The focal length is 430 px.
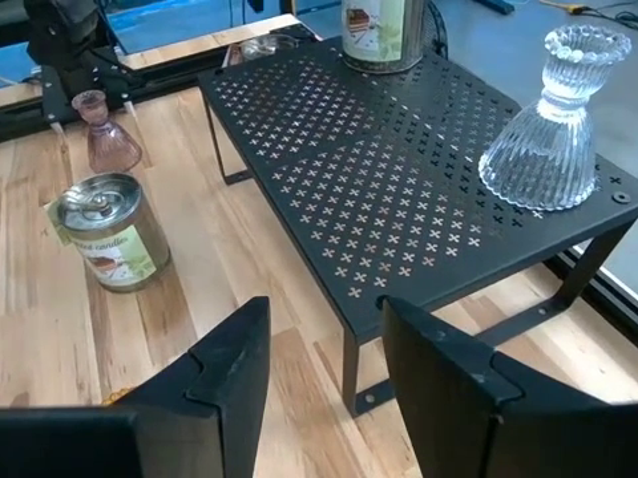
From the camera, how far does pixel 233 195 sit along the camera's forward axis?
1.622ft

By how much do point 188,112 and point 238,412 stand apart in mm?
616

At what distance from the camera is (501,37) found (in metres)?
2.566

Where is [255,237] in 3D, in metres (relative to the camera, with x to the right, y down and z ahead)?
(-0.067, -0.002, 0.449)

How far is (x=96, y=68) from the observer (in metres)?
0.618

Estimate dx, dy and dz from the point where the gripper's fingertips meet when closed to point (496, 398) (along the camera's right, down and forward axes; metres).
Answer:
(0.021, 0.004, -0.049)

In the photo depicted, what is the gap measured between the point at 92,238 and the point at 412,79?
30.9cm

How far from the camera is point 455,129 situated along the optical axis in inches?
13.11

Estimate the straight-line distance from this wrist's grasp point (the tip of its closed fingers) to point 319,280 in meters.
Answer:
0.136

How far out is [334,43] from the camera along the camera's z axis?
44.0 centimetres

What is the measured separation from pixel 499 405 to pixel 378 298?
0.175 metres

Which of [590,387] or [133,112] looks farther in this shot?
[133,112]

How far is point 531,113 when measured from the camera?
0.262 m

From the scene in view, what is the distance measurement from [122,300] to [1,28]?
27.81 inches

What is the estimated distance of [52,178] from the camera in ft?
1.727

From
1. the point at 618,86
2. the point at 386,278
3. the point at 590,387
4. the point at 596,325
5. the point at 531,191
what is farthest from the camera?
the point at 618,86

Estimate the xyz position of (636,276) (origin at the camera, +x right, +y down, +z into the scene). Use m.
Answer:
(0.985, 0.118, 1.395)

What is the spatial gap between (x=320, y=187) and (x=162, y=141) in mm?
362

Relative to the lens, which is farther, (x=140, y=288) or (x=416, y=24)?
(x=140, y=288)

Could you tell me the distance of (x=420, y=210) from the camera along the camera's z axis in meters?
0.276

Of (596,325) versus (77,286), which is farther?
(77,286)

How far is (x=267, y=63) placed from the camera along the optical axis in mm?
420

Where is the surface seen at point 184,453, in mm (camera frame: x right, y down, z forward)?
(-14, 22, 43)

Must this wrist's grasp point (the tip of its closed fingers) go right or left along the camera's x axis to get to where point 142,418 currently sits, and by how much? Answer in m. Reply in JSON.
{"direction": "left", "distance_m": 0.018}

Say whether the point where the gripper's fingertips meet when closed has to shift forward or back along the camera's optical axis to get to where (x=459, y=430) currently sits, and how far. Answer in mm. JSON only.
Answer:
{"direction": "back", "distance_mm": 40}

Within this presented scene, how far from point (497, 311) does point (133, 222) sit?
32.5 centimetres

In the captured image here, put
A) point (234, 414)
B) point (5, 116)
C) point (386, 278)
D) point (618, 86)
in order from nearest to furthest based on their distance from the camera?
point (234, 414) → point (386, 278) → point (5, 116) → point (618, 86)
